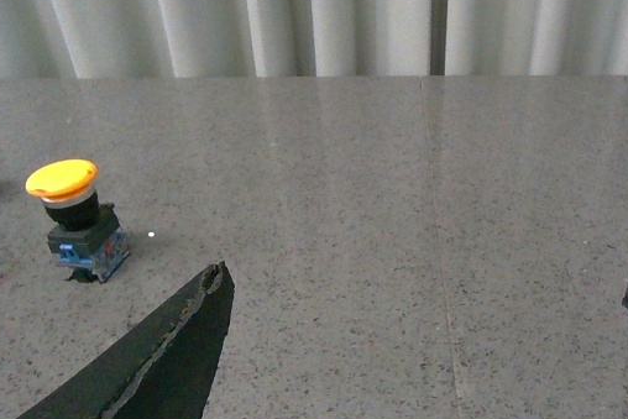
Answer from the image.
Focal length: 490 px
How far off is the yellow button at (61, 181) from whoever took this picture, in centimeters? 29.8 cm
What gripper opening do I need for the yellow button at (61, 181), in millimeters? 38 mm
